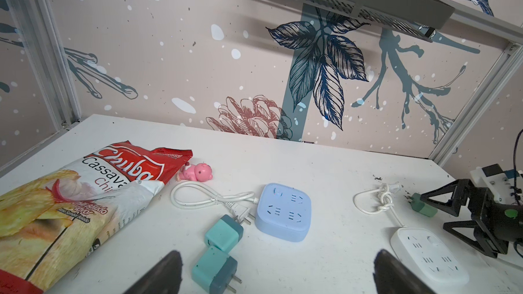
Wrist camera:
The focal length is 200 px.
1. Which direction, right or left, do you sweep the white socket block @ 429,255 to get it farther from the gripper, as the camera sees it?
right
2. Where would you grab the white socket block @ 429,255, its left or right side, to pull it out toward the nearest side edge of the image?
right
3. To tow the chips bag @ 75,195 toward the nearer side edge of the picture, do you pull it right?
no
